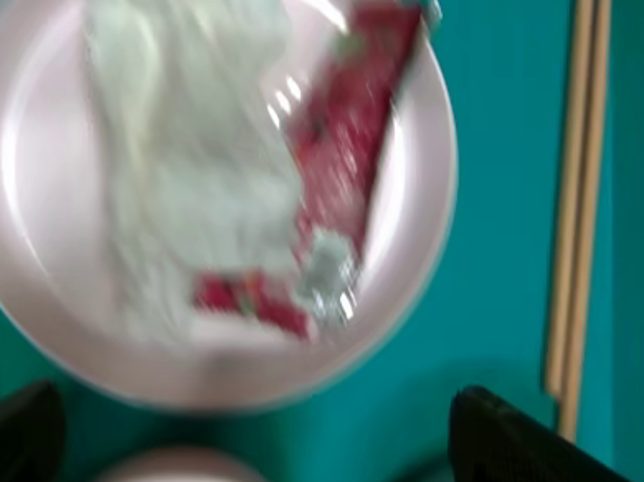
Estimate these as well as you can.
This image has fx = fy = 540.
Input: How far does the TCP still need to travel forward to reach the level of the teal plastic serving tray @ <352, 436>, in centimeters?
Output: approx. 10 cm
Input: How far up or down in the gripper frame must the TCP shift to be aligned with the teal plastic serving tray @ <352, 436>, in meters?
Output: down by 0.12 m
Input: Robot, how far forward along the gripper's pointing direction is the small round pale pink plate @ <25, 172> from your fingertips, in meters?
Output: approx. 0.11 m
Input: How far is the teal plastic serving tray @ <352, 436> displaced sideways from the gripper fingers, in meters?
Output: right by 0.04 m
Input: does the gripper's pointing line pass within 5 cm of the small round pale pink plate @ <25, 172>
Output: no
